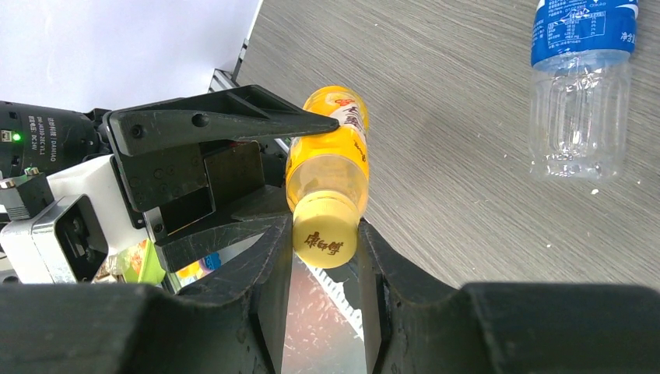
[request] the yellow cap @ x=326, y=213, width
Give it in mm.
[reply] 27 mm
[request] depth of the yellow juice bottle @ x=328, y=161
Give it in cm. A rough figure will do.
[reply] 18 cm
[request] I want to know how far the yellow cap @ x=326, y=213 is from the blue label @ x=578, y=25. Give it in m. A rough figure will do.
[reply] 0.25 m
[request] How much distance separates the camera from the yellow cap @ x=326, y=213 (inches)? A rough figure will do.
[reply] 5 in
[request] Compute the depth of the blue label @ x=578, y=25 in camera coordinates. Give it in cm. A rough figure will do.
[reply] 25 cm
